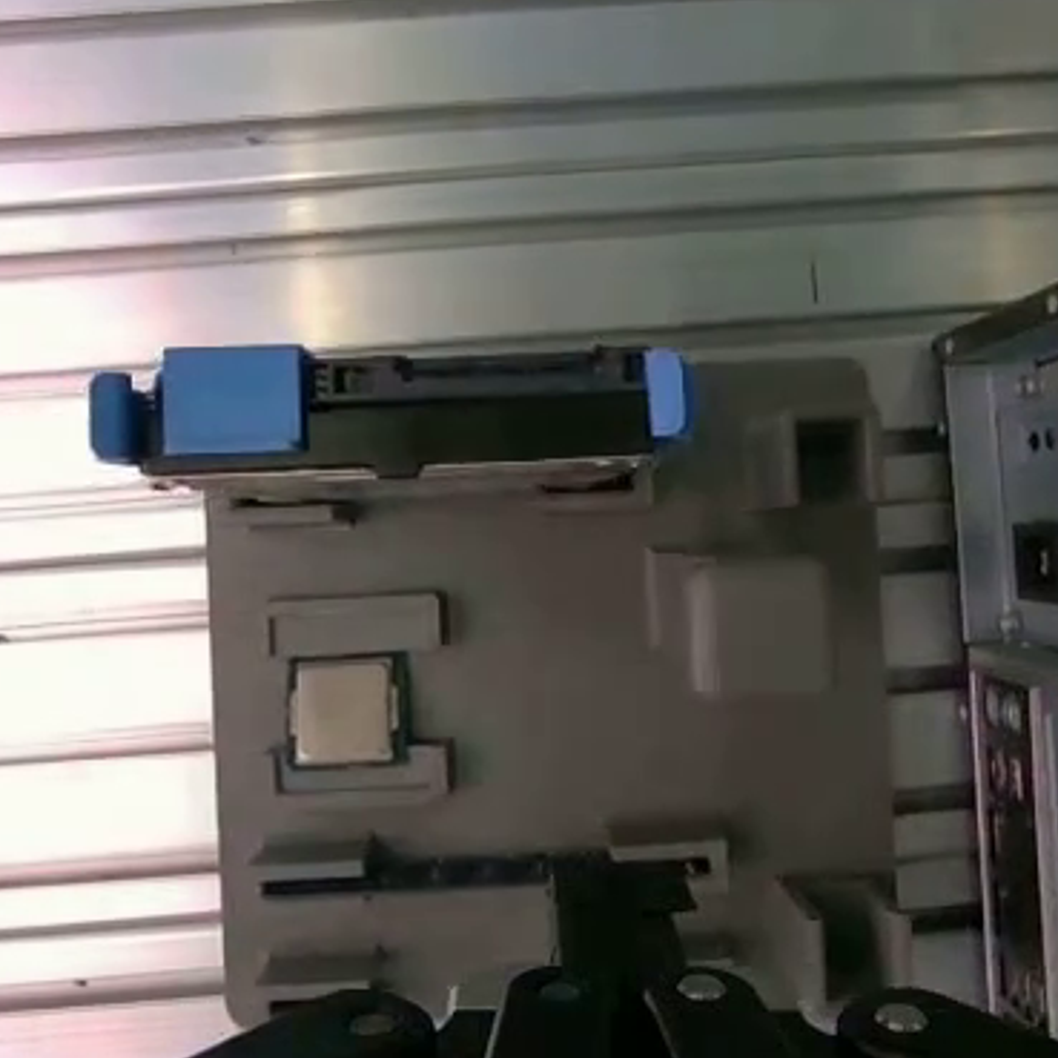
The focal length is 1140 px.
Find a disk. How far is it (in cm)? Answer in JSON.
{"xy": [388, 420], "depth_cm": 22.2}
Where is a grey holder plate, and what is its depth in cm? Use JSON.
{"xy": [560, 703], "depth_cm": 36.5}
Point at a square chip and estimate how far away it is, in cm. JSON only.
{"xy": [348, 709], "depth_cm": 35.5}
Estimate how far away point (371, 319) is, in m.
0.378
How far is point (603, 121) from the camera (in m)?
0.382
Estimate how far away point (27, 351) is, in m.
0.375
